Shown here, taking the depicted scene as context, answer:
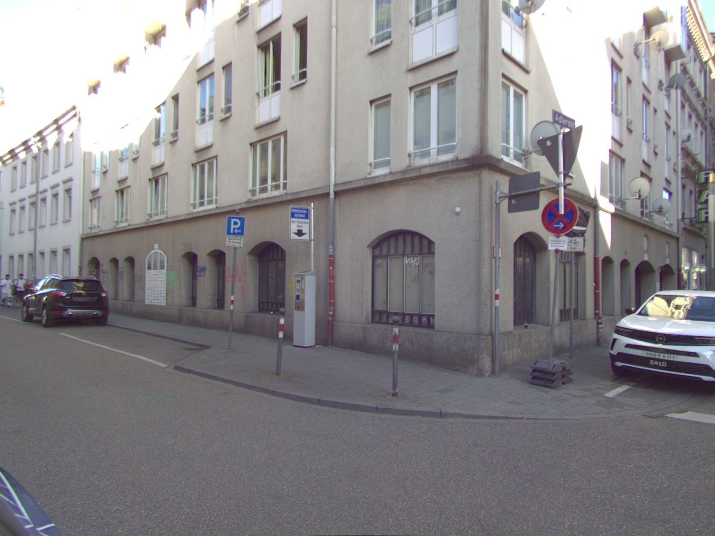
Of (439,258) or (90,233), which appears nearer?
(439,258)

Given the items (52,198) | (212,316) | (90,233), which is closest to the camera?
(212,316)

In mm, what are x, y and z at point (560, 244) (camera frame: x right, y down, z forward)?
(4426, -498, 9683)

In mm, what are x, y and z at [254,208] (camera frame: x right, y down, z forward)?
(-2788, -1565, 12172)

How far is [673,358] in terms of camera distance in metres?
6.68

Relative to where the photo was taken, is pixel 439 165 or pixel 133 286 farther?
pixel 133 286

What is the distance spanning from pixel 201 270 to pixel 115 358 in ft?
16.8

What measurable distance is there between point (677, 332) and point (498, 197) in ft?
11.1

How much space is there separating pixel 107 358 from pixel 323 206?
5429 millimetres

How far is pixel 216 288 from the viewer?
558 inches

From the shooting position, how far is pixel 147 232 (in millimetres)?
16989

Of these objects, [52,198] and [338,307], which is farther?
[52,198]

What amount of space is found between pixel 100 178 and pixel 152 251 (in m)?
6.79

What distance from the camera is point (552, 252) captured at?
9.46 metres

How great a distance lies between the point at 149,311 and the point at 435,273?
40.4 ft

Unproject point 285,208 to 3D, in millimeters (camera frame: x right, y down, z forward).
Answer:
(-1807, -1459, 11291)

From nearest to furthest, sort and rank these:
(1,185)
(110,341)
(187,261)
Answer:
1. (110,341)
2. (187,261)
3. (1,185)

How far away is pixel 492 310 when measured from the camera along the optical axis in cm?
756

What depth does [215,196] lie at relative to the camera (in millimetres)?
13820

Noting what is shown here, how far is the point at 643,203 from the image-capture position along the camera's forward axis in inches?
599

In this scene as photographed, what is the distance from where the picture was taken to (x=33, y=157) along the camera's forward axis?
92.9 ft

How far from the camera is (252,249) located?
12.2 meters

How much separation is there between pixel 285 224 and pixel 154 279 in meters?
7.71
